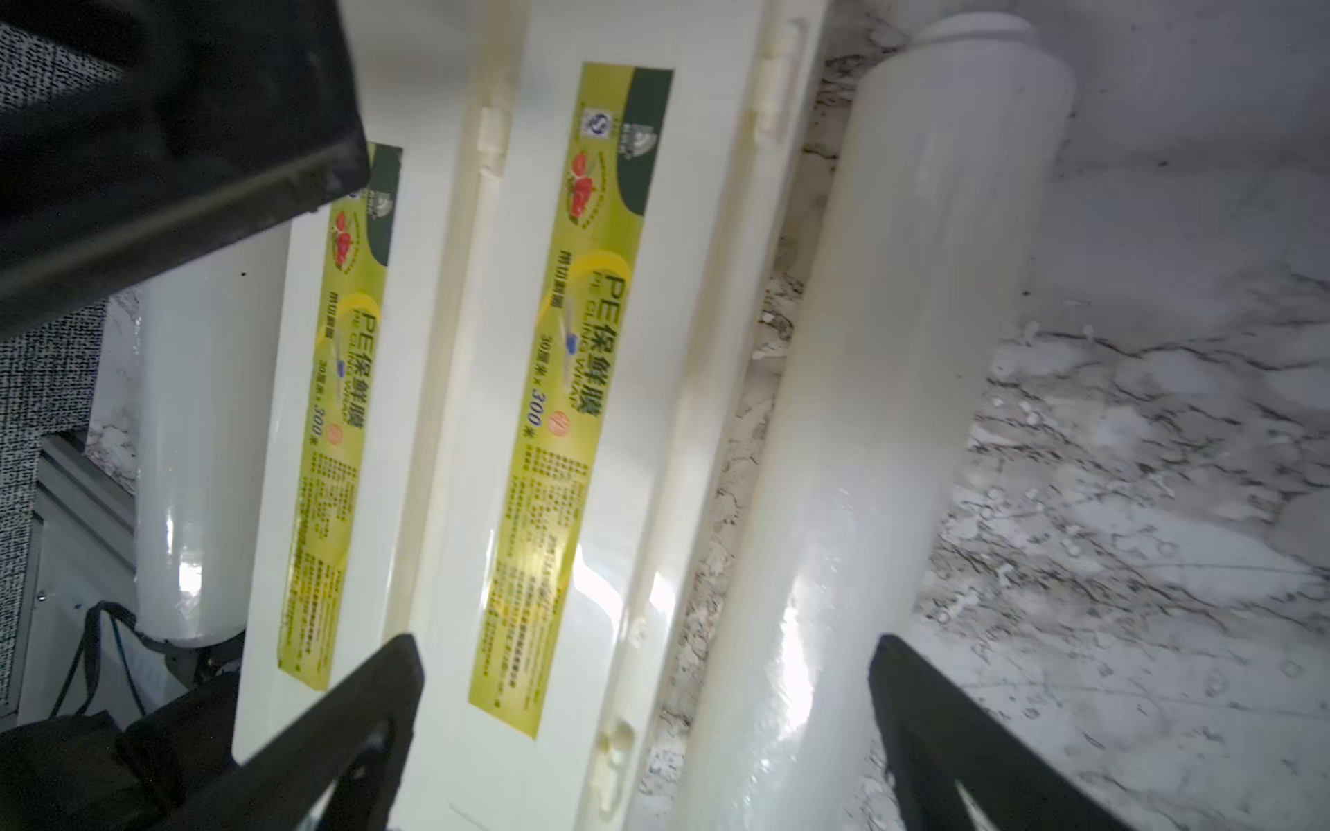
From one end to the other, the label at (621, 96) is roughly 208 millimeters.
